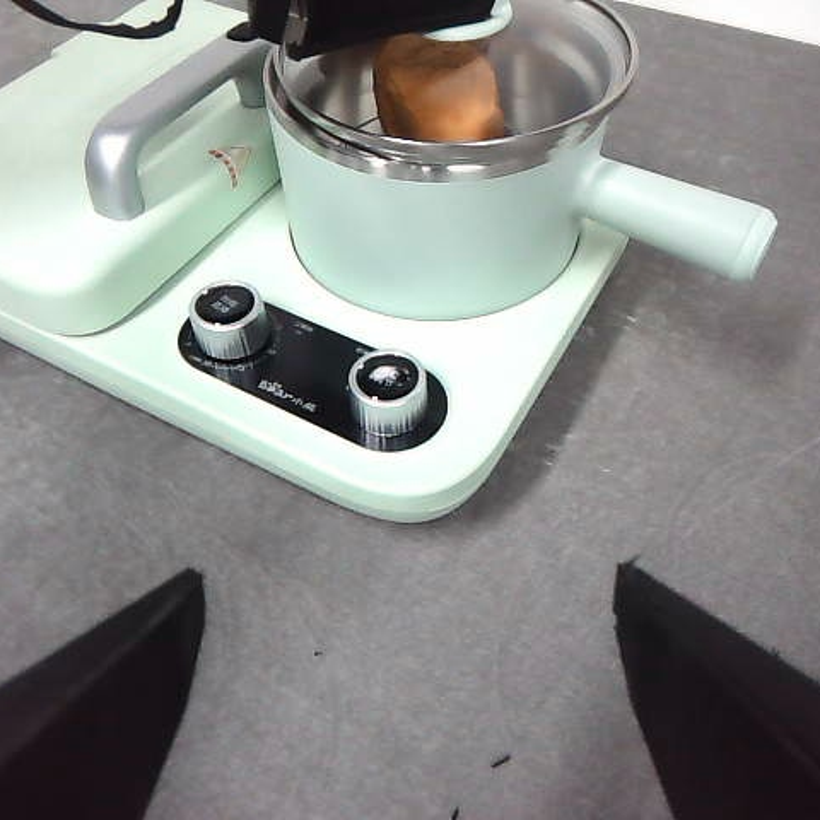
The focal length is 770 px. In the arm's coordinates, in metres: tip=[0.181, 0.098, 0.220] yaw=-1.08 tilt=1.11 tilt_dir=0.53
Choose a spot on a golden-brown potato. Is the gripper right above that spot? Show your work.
Golden-brown potato: at (438, 87)
Going straight down, the gripper lands: below the picture
Gap right in the picture ≈ 0.007 m
Gap up in the picture ≈ 0.276 m
Picture right, in the arm's axes = (cos(yaw), sin(yaw)) = (cos(-1.08), sin(-1.08)) = (0.471, -0.882)
Picture up, in the arm's axes = (-sin(yaw), cos(yaw)) = (0.882, 0.471)
Move = gap right × picture right + gap up × picture up = 0.007 × (0.471, -0.882) + 0.276 × (0.882, 0.471) = (0.247, 0.124) m
New position = tip + move = (0.181, 0.098) + (0.247, 0.124) = (0.428, 0.222) m
Distance to move = √(0.247² + 0.124²) = 0.276 m
Lined up (within 0.02 m)? 0.276 ≥ 0.02, so no
